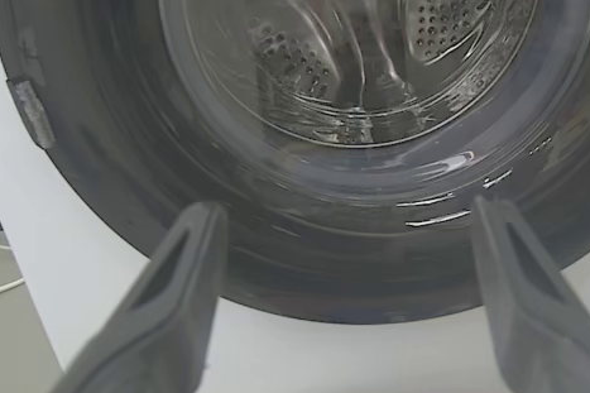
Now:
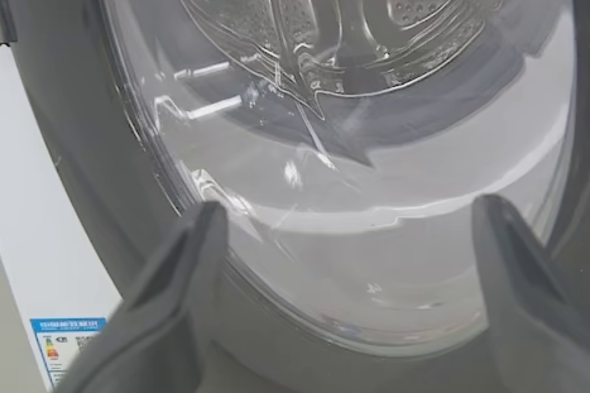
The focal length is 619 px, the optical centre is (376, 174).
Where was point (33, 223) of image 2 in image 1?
[79, 308]
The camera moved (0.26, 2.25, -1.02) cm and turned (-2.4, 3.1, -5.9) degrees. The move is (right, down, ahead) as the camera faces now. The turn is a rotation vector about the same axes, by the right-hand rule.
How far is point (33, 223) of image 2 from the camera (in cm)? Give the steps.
Match in image 1: (79, 308)
Lens distortion: small
With the camera's turn undone = (79, 308) rotated by (2.4, -3.1, 5.9) degrees = (28, 251)
Disparity in y = 251 - 223 = 28 px
Pixels from centre = 251 - 174 = 77 px
Depth = (focal length * move down - pixels from centre * move ahead) / disparity = (619 * 2.25 - 77 * (-1.02)) / 28 = (1392.75 - (-78.54)) / 28 = 1471.29 / 28 = 52.5 cm
